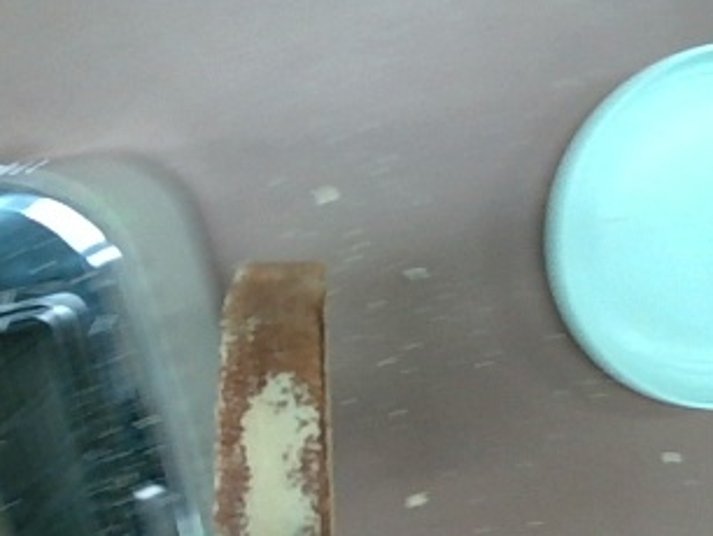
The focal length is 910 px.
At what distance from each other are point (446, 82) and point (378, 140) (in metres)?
0.048

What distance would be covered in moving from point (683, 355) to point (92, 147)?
347 millimetres

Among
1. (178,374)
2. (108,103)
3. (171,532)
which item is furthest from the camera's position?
(108,103)

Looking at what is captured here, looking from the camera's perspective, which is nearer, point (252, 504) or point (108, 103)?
point (252, 504)

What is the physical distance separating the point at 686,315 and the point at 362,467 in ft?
0.664

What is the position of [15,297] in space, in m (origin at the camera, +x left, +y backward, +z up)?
(0.119, -0.313, -0.010)

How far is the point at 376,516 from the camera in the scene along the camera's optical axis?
52.7cm

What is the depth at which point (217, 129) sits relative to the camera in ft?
1.599

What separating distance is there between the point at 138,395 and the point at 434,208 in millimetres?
228

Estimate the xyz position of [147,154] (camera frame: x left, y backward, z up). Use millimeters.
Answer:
(113, -488, 61)

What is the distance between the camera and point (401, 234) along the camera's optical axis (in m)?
0.501

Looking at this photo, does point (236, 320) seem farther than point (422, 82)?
No

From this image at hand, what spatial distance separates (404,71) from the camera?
19.14 inches

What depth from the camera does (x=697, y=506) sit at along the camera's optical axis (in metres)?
0.534

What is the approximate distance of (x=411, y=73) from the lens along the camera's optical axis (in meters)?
0.486

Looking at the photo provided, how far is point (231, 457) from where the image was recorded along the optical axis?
0.136 meters

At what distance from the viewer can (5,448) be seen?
33.5 centimetres

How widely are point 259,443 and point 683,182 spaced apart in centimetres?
41.5

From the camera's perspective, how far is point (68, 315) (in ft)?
1.034

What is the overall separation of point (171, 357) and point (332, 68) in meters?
0.206

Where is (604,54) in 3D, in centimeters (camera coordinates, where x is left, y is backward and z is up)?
(-13.3, -48.9, 11.4)

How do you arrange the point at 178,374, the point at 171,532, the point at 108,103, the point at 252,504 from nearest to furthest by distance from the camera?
the point at 252,504 < the point at 171,532 < the point at 178,374 < the point at 108,103

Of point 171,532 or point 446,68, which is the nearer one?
point 171,532
